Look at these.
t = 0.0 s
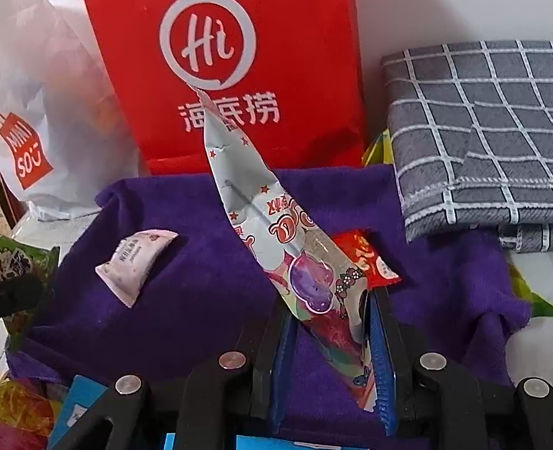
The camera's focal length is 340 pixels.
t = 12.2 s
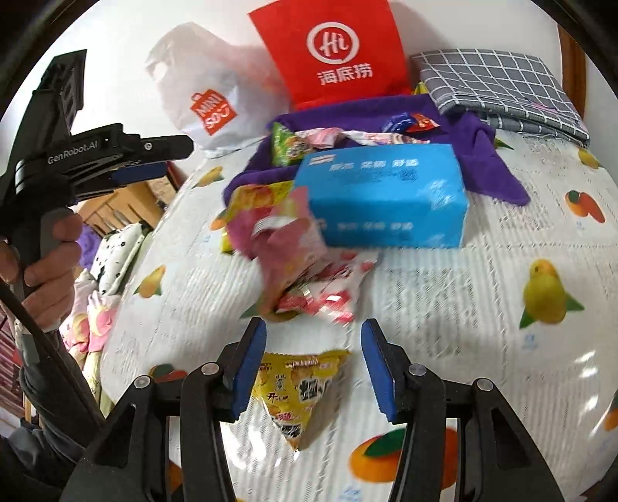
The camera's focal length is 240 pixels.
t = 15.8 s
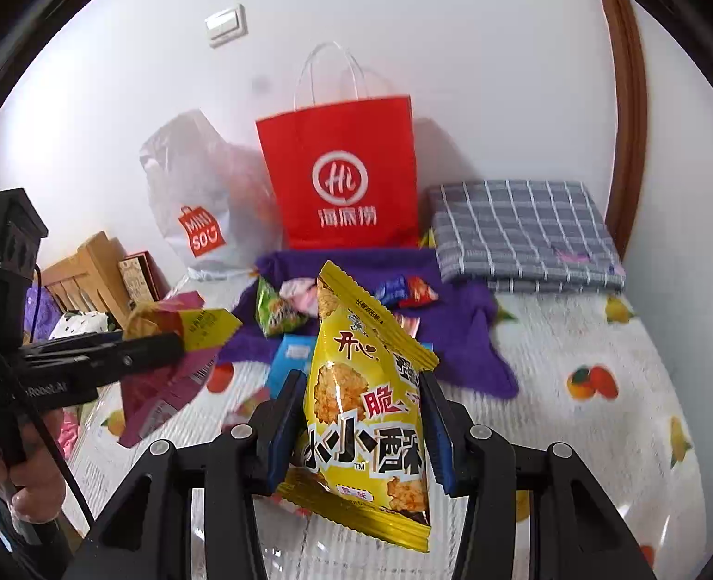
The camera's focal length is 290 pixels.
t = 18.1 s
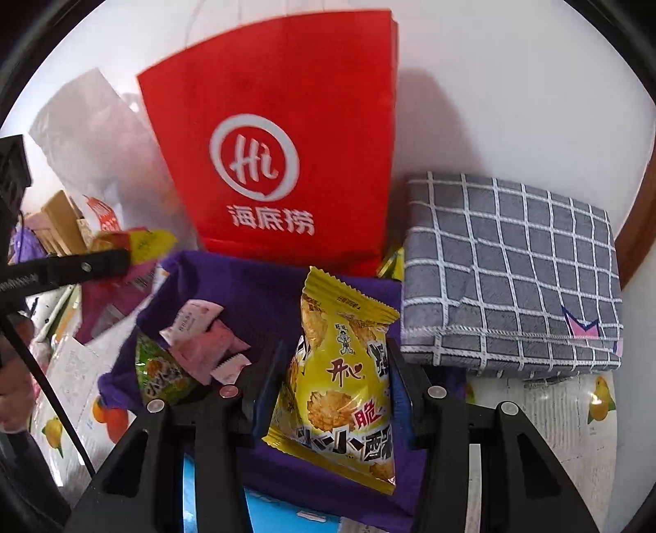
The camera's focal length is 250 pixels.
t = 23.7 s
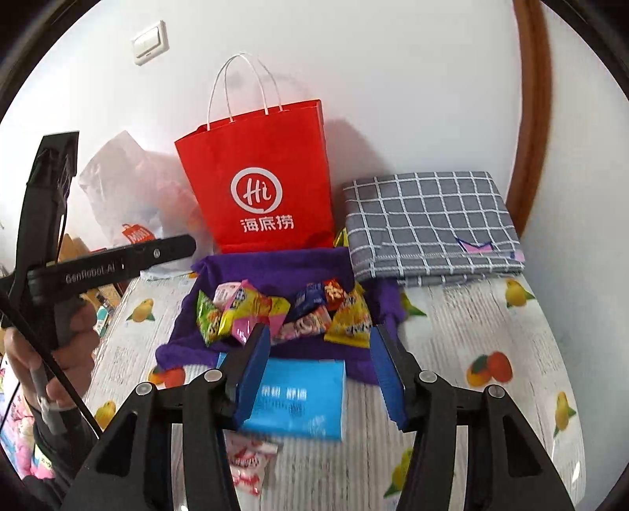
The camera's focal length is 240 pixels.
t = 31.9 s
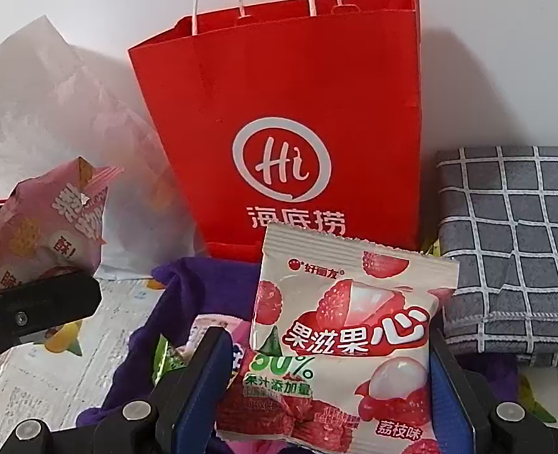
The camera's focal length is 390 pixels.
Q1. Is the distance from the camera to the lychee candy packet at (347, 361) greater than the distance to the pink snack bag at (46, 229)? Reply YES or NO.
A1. NO

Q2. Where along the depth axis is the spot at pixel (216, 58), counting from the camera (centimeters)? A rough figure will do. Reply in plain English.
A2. 27 centimetres or so.

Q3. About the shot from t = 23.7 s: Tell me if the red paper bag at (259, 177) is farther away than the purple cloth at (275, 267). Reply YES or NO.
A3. NO

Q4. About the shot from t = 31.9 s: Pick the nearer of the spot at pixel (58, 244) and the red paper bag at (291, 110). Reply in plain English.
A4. the spot at pixel (58, 244)

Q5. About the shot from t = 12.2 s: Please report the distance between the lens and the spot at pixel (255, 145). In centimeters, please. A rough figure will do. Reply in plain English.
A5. 45 centimetres or so.

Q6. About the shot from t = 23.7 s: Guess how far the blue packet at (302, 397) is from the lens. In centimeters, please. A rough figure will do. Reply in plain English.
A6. It's 22 centimetres away.

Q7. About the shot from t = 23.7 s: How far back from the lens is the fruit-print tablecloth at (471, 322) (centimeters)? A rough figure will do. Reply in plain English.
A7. The camera is 31 centimetres from the fruit-print tablecloth at (471, 322).

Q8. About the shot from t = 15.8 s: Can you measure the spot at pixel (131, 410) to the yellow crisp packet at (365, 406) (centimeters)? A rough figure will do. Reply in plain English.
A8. 13 centimetres or so.

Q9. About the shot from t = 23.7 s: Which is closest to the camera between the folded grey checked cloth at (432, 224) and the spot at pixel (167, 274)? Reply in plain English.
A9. The folded grey checked cloth at (432, 224), it seems.

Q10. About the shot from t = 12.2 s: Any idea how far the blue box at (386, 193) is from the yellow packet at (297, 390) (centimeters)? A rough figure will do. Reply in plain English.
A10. Best guess: 15 centimetres.

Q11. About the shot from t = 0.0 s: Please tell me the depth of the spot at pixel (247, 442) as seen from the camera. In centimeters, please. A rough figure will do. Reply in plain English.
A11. Roughly 12 centimetres from the viewpoint.

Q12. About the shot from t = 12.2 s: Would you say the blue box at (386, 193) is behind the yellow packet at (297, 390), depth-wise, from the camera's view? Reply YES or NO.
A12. YES

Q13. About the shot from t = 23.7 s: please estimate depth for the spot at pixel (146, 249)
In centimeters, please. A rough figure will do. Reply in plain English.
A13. Looks like 13 centimetres.

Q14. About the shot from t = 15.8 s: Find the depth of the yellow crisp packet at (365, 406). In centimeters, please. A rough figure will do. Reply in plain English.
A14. I'd say 8 centimetres.

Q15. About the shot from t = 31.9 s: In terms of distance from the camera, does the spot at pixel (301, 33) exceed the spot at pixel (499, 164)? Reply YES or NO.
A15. NO

